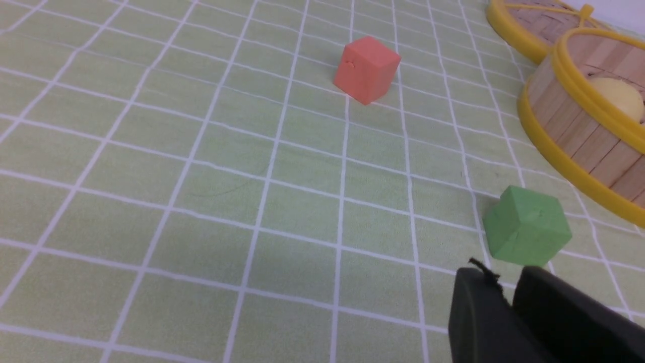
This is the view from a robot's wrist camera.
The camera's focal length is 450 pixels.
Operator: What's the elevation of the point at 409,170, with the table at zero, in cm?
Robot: about 0.0 cm
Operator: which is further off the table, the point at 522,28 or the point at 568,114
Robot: the point at 568,114
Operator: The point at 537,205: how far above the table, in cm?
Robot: about 3.5 cm
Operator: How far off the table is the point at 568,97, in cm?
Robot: about 5.0 cm
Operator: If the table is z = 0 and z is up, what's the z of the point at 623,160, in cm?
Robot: about 4.0 cm
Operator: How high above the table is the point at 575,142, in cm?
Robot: about 2.7 cm
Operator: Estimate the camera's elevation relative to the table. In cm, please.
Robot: about 20.2 cm
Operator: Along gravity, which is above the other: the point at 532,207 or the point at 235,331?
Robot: the point at 532,207
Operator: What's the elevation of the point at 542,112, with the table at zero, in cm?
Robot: about 2.3 cm
